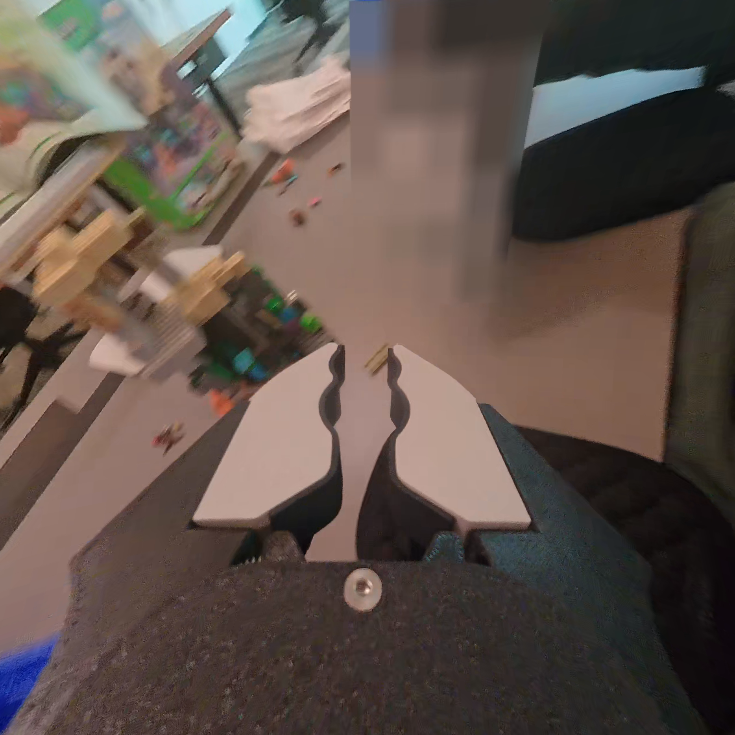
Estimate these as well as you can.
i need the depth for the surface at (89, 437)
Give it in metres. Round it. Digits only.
0.40
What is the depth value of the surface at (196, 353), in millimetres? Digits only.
262
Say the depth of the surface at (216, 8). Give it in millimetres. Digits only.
4203
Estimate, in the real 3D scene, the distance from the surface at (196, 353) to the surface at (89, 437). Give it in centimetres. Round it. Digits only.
27
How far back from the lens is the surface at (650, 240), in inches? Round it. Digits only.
10
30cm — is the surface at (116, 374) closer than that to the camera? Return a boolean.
false
